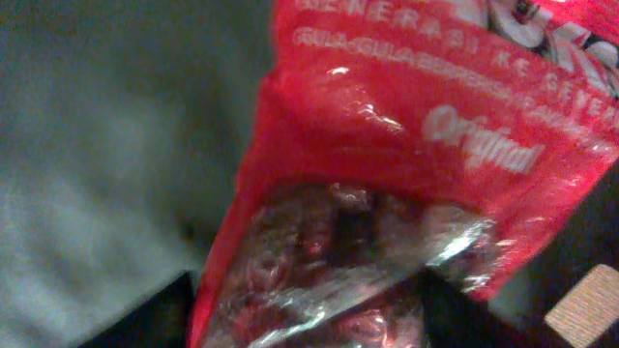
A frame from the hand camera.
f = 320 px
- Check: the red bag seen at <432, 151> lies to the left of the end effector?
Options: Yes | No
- No
